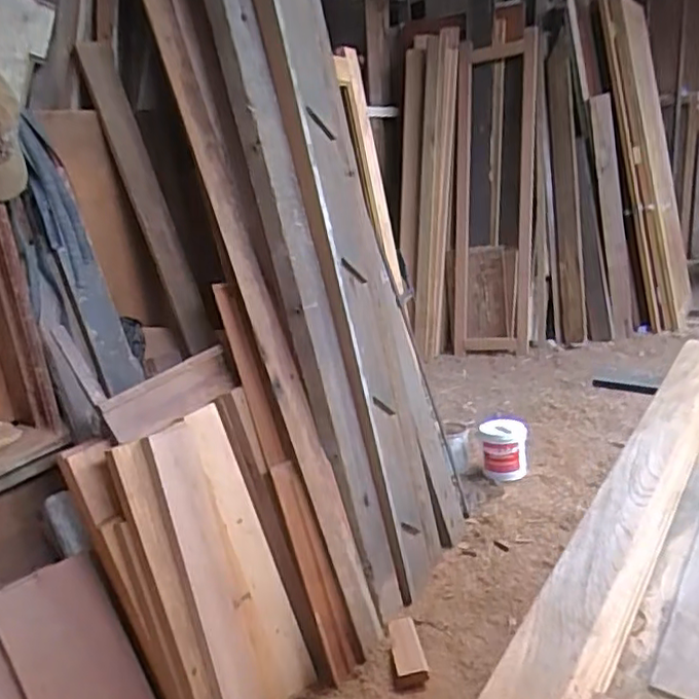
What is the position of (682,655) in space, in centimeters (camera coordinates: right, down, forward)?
(39.8, 36.7, 77.9)

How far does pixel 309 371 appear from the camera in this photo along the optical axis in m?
1.760

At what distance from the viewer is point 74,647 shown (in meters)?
1.321

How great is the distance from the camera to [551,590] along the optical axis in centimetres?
89.4

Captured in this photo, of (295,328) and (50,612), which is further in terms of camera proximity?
(295,328)

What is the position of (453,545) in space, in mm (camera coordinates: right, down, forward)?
(359, 678, 2227)

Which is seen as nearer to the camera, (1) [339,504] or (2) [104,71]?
(2) [104,71]

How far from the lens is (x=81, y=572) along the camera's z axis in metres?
1.405

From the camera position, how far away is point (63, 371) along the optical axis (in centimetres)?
138.7

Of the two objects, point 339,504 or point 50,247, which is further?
point 339,504

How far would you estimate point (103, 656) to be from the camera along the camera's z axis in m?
1.336

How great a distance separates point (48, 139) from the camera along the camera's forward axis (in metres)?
1.494

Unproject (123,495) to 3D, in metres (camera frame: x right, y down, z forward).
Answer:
(-0.468, 0.303, 1.308)

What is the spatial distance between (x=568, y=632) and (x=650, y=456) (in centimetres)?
48.0

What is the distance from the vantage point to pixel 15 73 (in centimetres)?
134.2

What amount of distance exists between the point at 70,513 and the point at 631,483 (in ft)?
3.839

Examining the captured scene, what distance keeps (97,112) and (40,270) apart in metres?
0.387

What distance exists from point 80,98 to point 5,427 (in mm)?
741

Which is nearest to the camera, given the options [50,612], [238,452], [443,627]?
[50,612]

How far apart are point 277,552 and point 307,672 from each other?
318 millimetres

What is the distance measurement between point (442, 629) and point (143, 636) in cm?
86.5

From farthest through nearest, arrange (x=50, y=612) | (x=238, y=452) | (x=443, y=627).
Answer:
(x=443, y=627) > (x=238, y=452) > (x=50, y=612)

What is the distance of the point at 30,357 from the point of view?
1.397 meters
